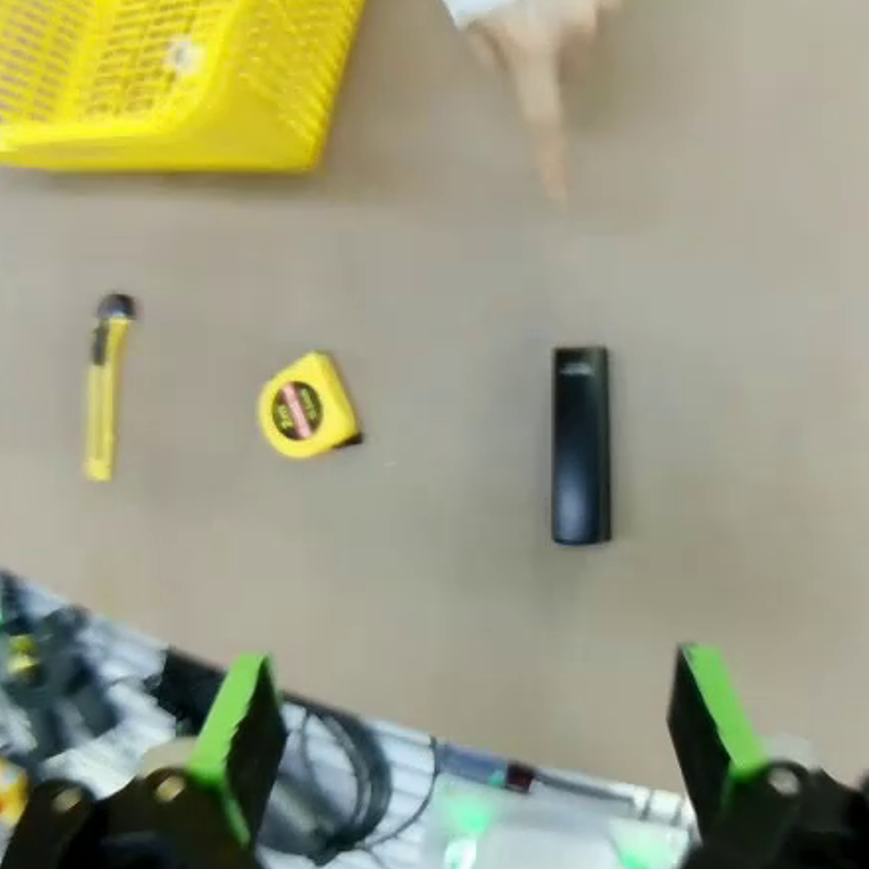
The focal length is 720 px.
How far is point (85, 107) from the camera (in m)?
0.507
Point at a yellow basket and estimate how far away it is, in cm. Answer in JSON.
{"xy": [32, 56], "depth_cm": 45.8}
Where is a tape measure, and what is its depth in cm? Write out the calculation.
Location: (305, 405)
Edges: (287, 368), (321, 453)
Span in pixels = √((321 - 287)² + (453 - 368)²) = 92 px
True span ≈ 5.9 cm
Depth = focal length × true span / span in pixels = 720 × 5.9 / 92 = 46.2 cm
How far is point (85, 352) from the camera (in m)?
0.515
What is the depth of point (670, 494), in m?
0.427
